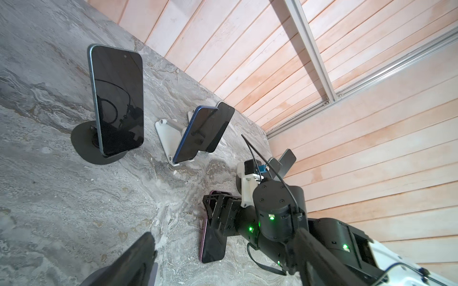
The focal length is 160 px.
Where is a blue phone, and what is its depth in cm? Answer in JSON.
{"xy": [198, 137], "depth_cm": 37.6}
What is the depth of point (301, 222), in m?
0.207
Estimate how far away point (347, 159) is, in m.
0.728
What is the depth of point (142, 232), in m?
0.291
